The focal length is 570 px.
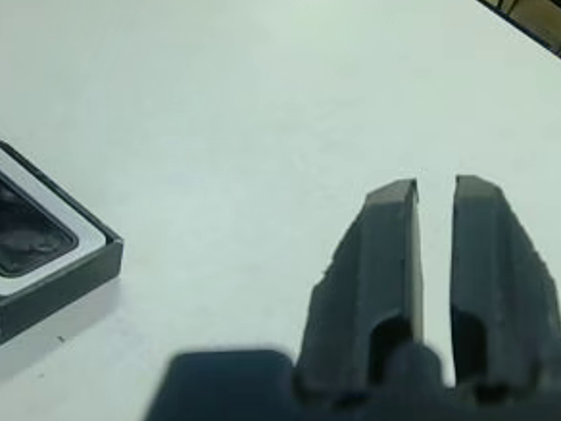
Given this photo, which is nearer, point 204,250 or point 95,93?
point 204,250

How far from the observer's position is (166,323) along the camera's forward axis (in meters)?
0.247

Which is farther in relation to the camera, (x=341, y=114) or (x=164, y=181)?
(x=341, y=114)

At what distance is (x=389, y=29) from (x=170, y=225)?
303 millimetres

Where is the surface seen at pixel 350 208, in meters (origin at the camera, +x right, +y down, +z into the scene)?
(0.039, -0.001, 0.323)

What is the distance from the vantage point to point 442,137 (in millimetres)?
399

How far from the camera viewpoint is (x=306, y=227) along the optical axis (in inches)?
11.98

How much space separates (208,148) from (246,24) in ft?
0.480

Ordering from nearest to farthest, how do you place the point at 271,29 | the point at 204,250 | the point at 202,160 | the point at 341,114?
the point at 204,250 → the point at 202,160 → the point at 341,114 → the point at 271,29

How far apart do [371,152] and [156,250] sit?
6.06 inches

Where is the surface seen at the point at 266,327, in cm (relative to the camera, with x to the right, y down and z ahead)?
(-0.6, 5.1, 25.6)

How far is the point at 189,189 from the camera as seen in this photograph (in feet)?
0.994

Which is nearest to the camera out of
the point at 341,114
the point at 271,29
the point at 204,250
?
the point at 204,250

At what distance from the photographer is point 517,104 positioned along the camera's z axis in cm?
46.8

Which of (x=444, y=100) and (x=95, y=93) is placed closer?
(x=95, y=93)

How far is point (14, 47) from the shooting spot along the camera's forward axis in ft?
1.133

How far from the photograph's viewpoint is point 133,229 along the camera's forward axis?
0.277m

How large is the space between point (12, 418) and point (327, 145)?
214 millimetres

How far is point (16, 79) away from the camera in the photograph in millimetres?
328

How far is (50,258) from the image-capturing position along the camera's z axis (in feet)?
0.757

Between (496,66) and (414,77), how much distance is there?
114 mm

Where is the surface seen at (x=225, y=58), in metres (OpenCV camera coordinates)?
(-0.034, -0.099, 0.395)

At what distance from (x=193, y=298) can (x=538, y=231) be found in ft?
0.738
